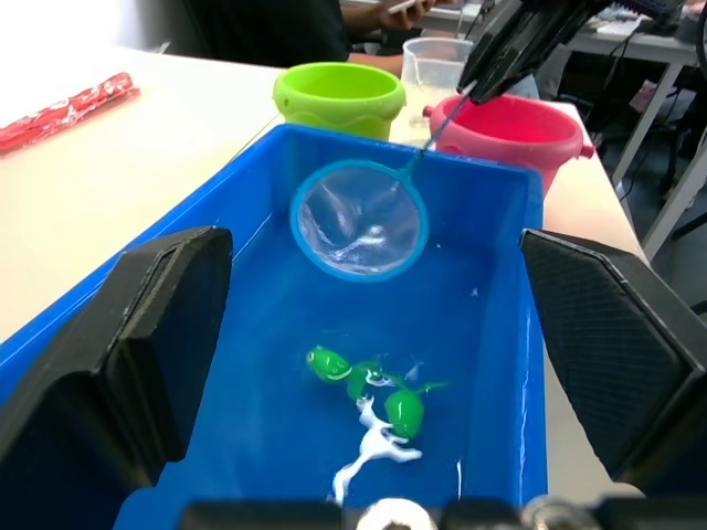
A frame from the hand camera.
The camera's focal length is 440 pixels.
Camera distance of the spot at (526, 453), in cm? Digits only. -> 13.6
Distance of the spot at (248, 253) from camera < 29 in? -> yes
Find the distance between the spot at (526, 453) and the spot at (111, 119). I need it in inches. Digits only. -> 23.3
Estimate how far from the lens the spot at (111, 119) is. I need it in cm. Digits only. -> 54.1
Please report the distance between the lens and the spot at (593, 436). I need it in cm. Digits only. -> 7.2
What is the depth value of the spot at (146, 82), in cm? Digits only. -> 64.1
